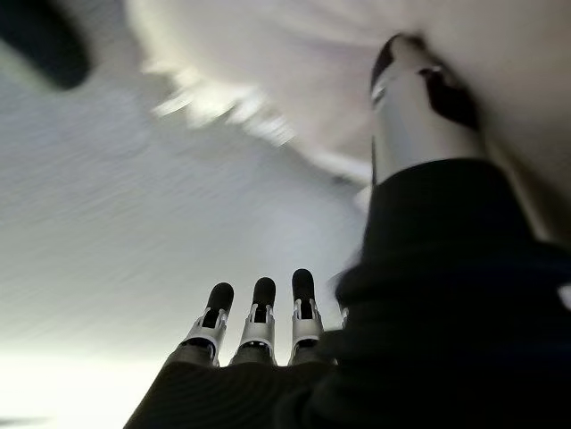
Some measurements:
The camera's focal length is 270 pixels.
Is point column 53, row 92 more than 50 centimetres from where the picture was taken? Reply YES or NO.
NO
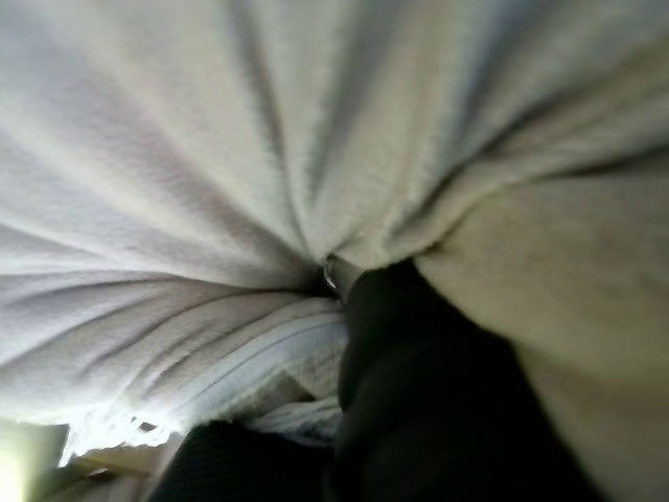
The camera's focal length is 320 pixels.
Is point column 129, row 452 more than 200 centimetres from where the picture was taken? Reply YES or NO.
NO
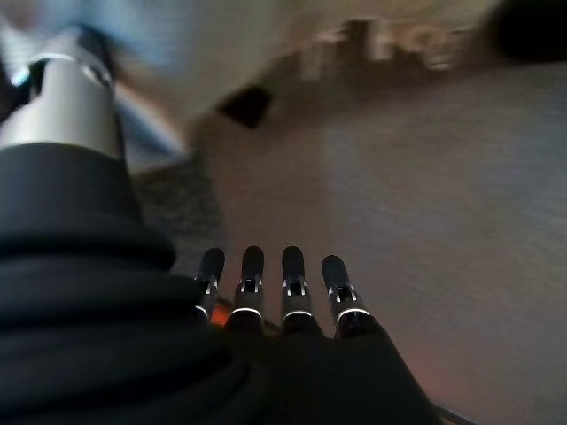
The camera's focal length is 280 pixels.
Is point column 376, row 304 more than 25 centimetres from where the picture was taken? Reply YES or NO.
YES
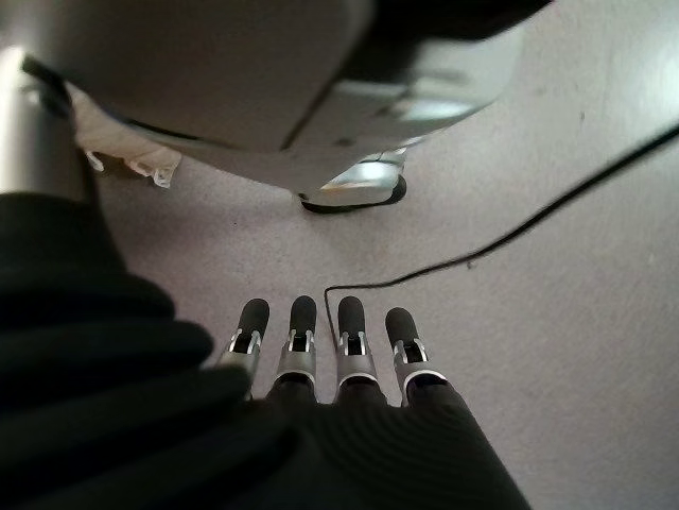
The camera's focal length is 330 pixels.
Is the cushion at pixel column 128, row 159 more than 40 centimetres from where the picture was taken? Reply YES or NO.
YES
